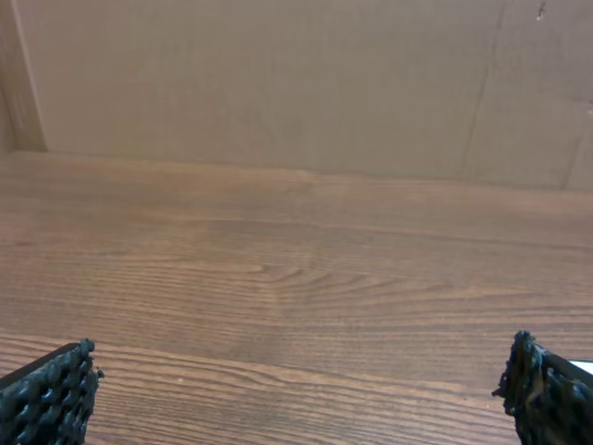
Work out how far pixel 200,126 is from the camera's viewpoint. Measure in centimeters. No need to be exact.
61cm
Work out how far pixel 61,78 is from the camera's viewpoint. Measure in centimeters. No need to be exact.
60cm
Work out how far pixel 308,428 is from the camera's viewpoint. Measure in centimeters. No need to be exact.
26cm
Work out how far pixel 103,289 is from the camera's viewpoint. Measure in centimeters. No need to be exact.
37cm
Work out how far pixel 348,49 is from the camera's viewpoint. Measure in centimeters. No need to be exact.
54cm
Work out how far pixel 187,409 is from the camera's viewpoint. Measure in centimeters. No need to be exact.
27cm
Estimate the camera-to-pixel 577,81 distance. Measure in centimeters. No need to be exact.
53cm
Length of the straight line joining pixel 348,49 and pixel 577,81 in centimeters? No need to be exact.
30cm
